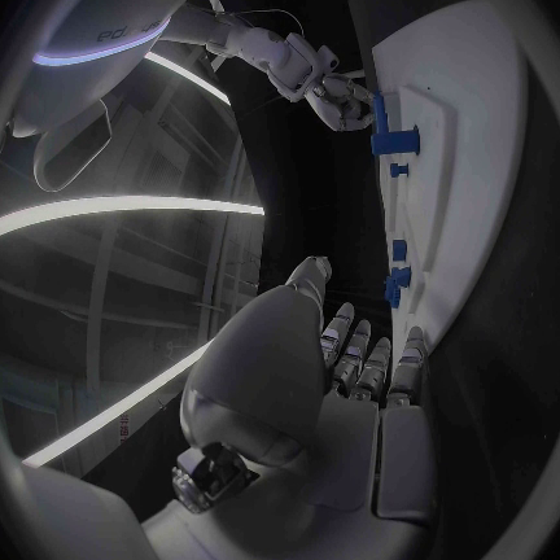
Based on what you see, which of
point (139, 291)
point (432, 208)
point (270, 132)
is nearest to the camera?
point (432, 208)

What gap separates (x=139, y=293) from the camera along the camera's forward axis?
164.9cm

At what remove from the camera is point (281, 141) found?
1.240 m

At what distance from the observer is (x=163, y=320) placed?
1932mm

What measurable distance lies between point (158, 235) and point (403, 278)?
234.1cm

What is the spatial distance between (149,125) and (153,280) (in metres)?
1.530

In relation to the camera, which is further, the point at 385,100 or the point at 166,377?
the point at 166,377

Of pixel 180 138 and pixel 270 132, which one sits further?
pixel 180 138

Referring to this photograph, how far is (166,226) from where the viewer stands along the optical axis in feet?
6.188

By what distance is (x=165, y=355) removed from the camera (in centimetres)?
208.4

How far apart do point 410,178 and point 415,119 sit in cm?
4.3

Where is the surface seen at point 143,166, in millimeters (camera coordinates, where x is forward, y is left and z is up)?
(1567, 1624, 1066)

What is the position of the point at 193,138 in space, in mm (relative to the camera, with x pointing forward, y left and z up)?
(2035, 1231, 1602)

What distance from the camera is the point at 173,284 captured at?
189.5 cm

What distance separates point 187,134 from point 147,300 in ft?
5.996

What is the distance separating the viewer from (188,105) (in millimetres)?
1846

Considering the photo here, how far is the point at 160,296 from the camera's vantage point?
6.124 feet

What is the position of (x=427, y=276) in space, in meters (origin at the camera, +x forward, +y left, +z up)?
(0.103, -0.108, 0.002)

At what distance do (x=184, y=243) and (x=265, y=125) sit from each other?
156.6cm

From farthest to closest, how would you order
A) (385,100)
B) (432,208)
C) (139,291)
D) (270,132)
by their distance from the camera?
(139,291), (270,132), (385,100), (432,208)

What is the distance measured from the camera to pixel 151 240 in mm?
1741

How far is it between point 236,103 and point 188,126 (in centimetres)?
132.8

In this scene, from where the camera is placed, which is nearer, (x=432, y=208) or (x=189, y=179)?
(x=432, y=208)
